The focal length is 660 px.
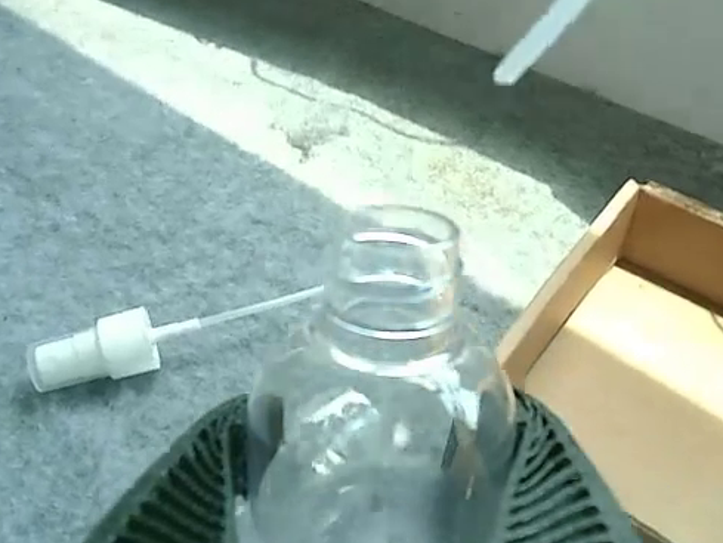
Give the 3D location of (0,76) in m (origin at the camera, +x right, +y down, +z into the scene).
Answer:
(-0.203, -0.110, 0.391)

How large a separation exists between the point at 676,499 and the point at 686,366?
0.206ft

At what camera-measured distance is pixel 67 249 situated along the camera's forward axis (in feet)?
0.962

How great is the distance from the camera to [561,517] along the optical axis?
90 mm

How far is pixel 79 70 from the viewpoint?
1.316 feet

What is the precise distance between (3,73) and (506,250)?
0.302m

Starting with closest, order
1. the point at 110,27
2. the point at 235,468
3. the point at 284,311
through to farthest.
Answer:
1. the point at 235,468
2. the point at 284,311
3. the point at 110,27

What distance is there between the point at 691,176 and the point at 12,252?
34.1 cm

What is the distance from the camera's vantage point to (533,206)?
33.7 centimetres

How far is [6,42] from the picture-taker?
42.0 centimetres

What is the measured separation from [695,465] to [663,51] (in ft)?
0.857

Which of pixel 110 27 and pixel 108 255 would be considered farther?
pixel 110 27

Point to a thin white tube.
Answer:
(568,2)

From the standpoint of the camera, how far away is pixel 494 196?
1.119ft

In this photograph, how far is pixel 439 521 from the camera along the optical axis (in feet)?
0.356

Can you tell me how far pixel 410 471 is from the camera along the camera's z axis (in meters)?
0.106

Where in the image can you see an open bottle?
(386, 292)

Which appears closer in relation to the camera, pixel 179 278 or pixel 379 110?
pixel 179 278

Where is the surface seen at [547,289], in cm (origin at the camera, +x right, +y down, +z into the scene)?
(6.6, 0.6, 23.3)
